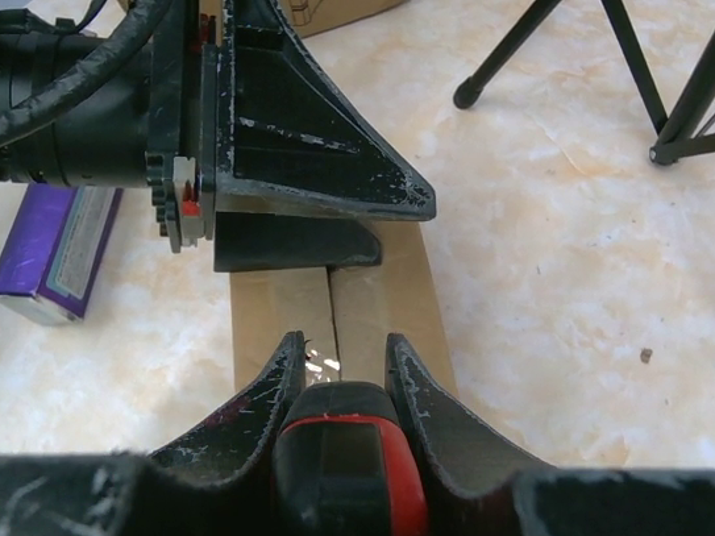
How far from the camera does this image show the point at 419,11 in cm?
51.8

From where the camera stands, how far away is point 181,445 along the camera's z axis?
79 mm

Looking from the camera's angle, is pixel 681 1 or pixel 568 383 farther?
pixel 681 1

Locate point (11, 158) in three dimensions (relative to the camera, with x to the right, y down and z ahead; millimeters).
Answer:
(-121, -38, 200)

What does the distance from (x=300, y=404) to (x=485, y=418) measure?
27.9 cm

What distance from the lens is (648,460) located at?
32.7 cm

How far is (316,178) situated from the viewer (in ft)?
0.641

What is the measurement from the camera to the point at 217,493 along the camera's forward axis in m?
0.042

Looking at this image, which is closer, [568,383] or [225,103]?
[225,103]

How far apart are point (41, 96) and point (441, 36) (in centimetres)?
41.0

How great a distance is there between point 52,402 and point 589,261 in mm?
380

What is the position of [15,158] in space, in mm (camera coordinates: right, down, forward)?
(-120, -38, 200)

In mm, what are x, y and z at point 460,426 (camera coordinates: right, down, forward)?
(16, 24, 87)

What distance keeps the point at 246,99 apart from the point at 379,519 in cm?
15.8

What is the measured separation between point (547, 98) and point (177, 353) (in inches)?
13.61

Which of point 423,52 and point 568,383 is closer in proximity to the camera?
point 568,383

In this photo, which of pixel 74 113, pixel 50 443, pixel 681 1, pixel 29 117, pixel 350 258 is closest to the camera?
pixel 29 117

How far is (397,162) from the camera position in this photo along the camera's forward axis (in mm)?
209

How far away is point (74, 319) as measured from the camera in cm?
40.6

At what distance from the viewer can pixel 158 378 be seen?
0.388 meters

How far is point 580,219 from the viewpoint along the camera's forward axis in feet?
1.323

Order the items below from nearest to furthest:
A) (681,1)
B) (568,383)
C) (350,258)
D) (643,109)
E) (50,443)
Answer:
(350,258) < (568,383) < (50,443) < (643,109) < (681,1)

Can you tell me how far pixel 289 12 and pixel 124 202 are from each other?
21.2 cm
